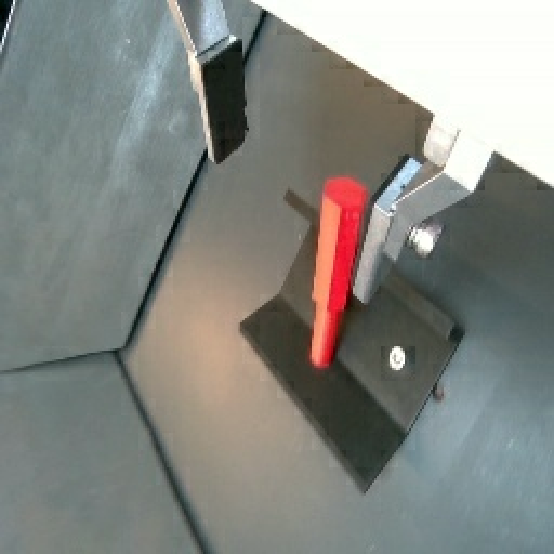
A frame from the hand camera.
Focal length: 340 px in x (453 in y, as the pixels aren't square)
<question>how much farther is point column 44, row 407 compared to point column 336, row 135
[millimetres]</question>
<answer>93</answer>
<question>how much farther is point column 284, row 254 compared to point column 548, row 297
[millimetres]</question>
<answer>103</answer>
<question>how much farther is point column 115, row 533 compared to point column 423, row 524
[millimetres]</question>
<answer>94</answer>
